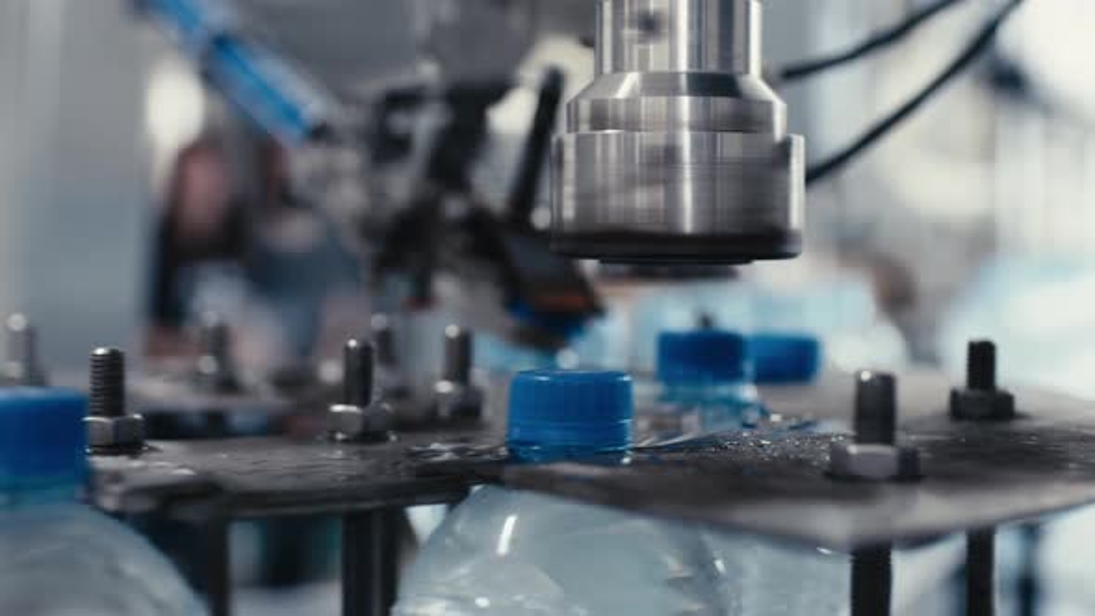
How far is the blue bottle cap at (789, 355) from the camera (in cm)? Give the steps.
Endpoints: (750, 357), (822, 357)
True span ≈ 2.5 cm
Span in pixels = 822 - 750 = 72 px
Focal length ≈ 2460 px
Depth = focal length * true span / span in pixels = 2460 * 2.5 / 72 = 85.4 cm
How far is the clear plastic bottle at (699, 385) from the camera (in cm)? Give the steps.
Endpoints: (647, 414), (766, 414)
True span ≈ 3.6 cm
Span in pixels = 766 - 647 = 119 px
Depth = focal length * true span / span in pixels = 2460 * 3.6 / 119 = 74.4 cm
